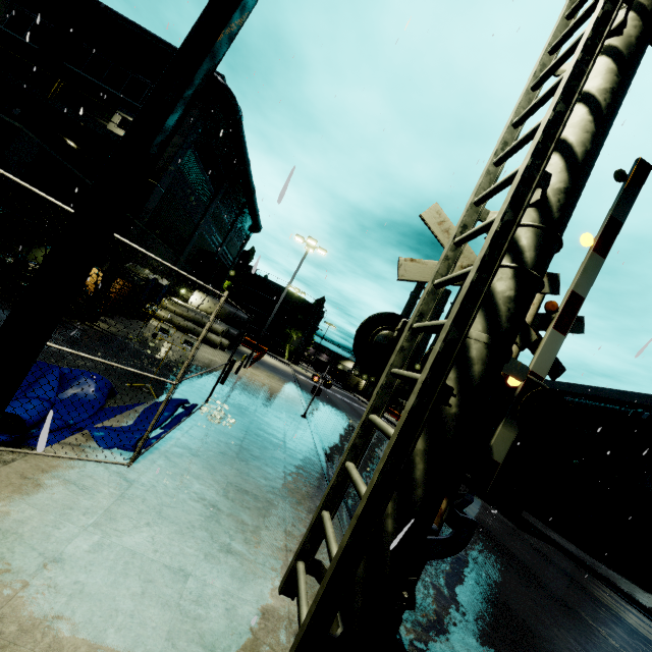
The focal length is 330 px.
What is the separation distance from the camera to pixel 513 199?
8.07ft

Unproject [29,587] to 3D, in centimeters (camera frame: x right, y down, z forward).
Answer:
(-249, 219, 273)

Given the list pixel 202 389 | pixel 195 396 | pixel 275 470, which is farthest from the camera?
pixel 202 389

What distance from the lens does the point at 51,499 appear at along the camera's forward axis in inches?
146

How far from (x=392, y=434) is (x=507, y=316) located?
4.40ft

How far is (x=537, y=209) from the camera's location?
2773mm

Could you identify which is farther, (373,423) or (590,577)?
(590,577)

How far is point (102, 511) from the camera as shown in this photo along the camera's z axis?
391 centimetres

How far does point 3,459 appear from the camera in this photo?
412cm

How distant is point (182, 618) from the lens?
123 inches

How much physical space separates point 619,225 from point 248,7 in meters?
5.33

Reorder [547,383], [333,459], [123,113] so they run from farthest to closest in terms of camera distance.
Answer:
1. [547,383]
2. [123,113]
3. [333,459]

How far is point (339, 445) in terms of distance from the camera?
15.3m

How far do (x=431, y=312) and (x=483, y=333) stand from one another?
0.61m

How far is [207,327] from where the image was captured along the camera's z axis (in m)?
5.32

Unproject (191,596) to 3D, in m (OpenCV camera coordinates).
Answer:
(-1.41, 2.83, 3.41)

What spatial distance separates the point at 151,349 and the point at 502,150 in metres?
14.7

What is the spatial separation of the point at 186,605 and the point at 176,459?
3.00 meters

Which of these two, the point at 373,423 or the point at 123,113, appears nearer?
the point at 373,423

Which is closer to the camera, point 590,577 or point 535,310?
point 535,310

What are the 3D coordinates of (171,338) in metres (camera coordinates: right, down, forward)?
(-9.41, 0.78, 19.88)

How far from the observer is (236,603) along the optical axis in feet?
11.8

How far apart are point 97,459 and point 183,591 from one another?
94.1 inches
